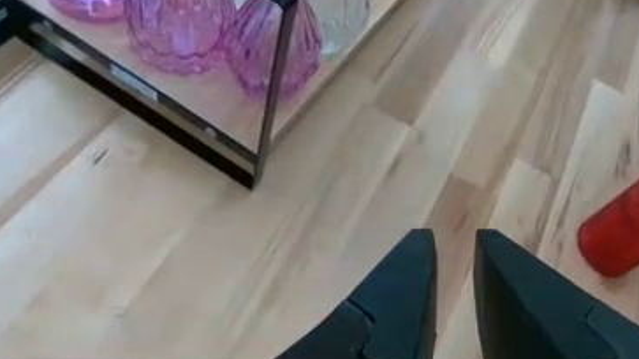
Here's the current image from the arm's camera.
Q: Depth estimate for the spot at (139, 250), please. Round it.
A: 37 centimeters
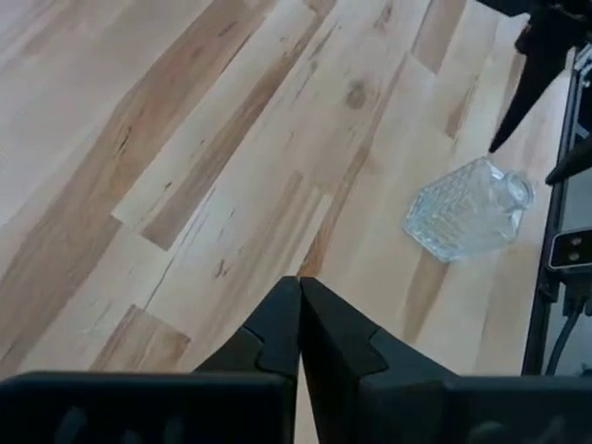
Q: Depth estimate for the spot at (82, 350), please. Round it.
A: 22 centimeters
